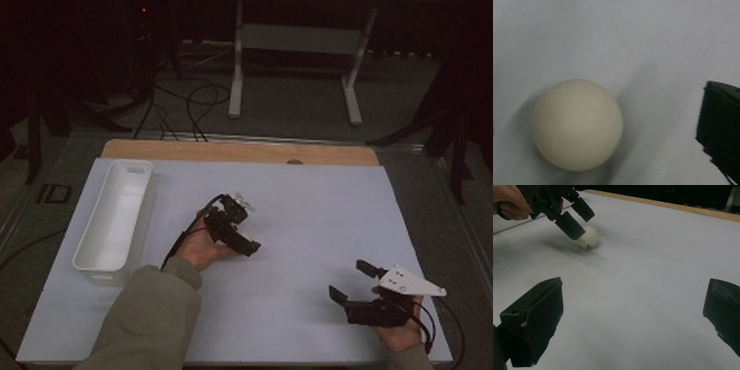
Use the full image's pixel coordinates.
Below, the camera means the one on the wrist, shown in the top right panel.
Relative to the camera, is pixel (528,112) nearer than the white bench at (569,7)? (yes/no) Yes
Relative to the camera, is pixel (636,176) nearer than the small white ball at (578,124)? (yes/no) No
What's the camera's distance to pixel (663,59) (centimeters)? The depth is 15.6 centimeters.
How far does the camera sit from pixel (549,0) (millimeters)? That's 149 millimeters.
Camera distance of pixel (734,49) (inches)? That's 6.6 inches.
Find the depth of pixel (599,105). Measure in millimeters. Approximately 105 millimeters.
